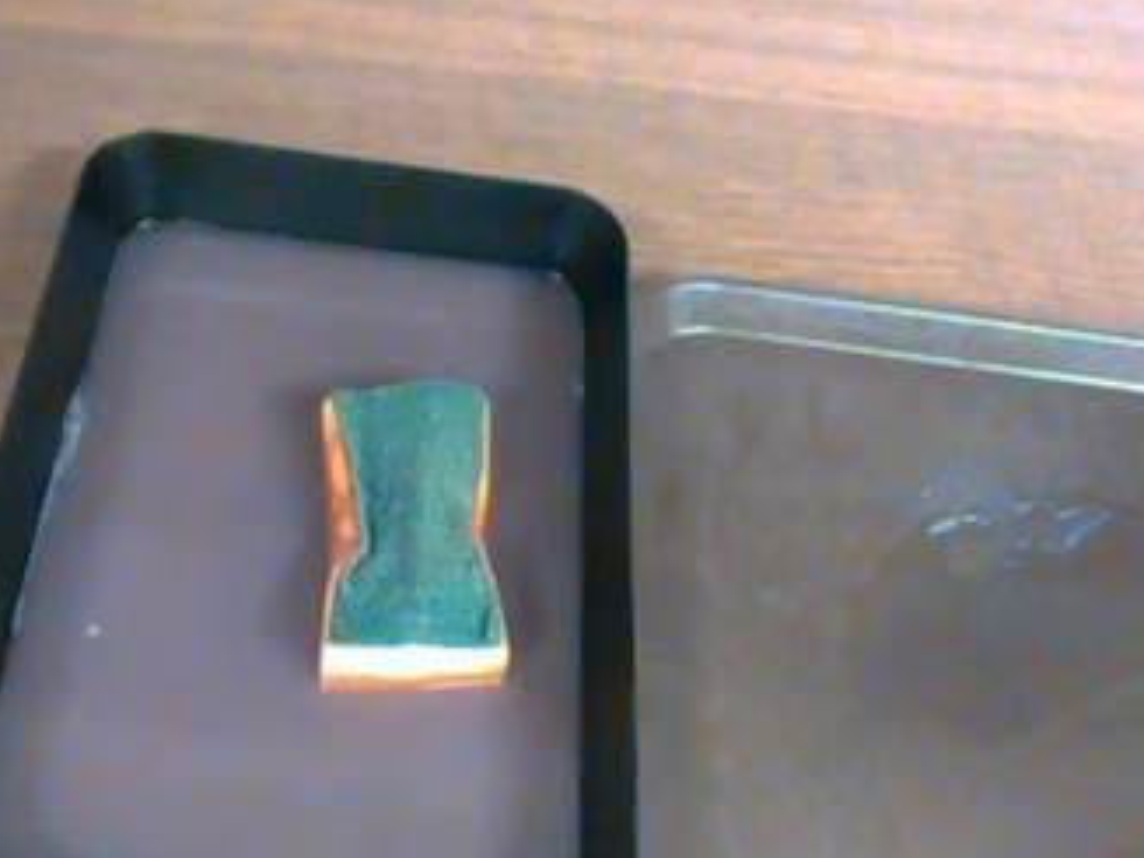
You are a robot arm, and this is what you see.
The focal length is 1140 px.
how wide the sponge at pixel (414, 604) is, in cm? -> 4.6 cm.
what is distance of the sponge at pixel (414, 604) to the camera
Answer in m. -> 0.329 m.
